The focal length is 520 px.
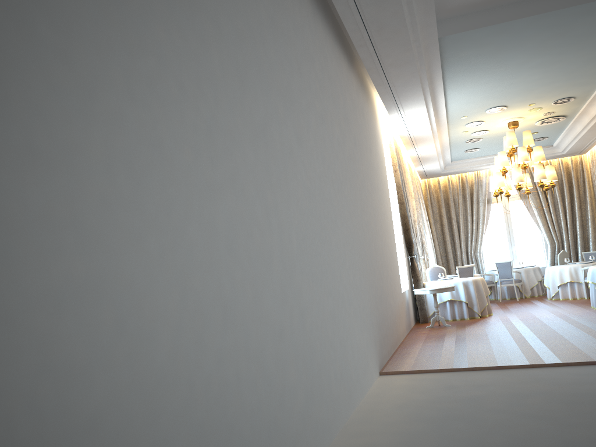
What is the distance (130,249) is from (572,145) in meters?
15.1

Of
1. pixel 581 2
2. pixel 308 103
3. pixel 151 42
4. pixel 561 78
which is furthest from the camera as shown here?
pixel 561 78

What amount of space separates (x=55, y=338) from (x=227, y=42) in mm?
2113

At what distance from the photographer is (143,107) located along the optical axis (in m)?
2.08

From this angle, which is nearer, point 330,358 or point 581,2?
point 330,358

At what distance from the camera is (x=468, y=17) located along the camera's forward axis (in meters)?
7.04

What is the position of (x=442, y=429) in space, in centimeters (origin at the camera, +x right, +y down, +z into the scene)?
(111, 159, 399)

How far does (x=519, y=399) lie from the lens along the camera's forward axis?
4.58 meters

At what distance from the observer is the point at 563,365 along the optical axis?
5.69 metres

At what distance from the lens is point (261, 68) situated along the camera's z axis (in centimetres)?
355

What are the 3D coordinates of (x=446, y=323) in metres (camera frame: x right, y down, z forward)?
(2.89, 1.95, 10.08)

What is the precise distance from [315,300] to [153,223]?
2239 mm

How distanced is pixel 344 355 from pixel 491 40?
17.2 feet

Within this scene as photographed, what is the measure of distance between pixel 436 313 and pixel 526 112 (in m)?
4.96

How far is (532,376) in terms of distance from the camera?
17.6ft

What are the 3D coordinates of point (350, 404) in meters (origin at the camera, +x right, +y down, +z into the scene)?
(0.47, 1.64, 4.67)

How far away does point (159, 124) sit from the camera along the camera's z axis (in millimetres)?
2180

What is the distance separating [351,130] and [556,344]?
392 centimetres

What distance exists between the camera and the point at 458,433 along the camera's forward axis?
386 centimetres

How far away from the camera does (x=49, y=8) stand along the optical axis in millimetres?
1636

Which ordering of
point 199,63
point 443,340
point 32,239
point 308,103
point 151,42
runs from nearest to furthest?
point 32,239 < point 151,42 < point 199,63 < point 308,103 < point 443,340

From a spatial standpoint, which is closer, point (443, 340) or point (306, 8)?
point (306, 8)

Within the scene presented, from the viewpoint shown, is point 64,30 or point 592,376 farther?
point 592,376
